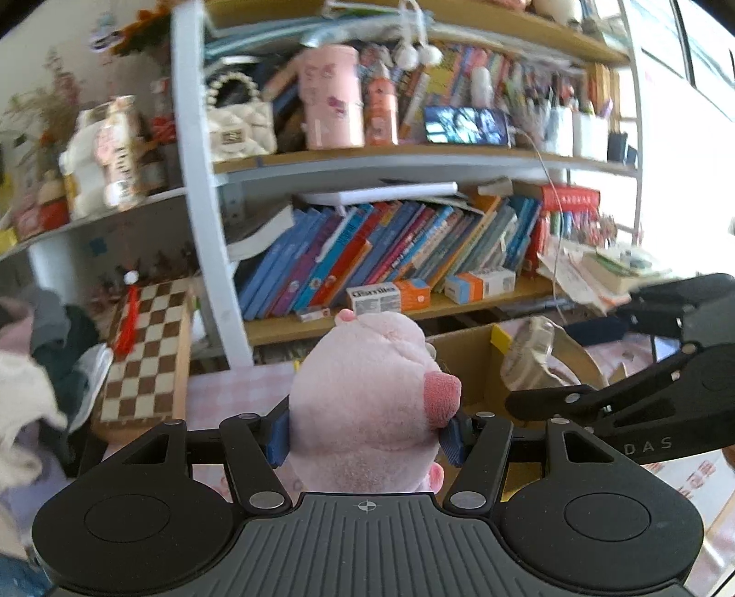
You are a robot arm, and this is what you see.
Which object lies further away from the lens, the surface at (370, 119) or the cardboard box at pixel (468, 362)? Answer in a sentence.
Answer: Comparing how far the surface at (370, 119) and the cardboard box at pixel (468, 362) are from the camera, the farther is the surface at (370, 119).
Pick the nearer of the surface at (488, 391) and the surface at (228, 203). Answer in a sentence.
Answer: Measured from the camera, the closer of the surface at (488, 391) and the surface at (228, 203) is the surface at (488, 391).
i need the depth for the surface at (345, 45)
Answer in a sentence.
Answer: The camera sees the surface at (345, 45) at a depth of 44.0 cm.
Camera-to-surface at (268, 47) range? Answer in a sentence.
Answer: The estimated depth of the surface at (268, 47) from the camera is 38.4 cm.
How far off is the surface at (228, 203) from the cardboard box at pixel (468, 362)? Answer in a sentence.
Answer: The cardboard box at pixel (468, 362) and the surface at (228, 203) are 59.4 cm apart.
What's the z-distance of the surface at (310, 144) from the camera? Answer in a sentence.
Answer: The camera is separated from the surface at (310, 144) by 45.2 cm.
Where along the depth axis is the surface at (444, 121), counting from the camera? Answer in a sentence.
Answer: From the viewpoint of this photo, the surface at (444, 121) is 49.3 cm away.
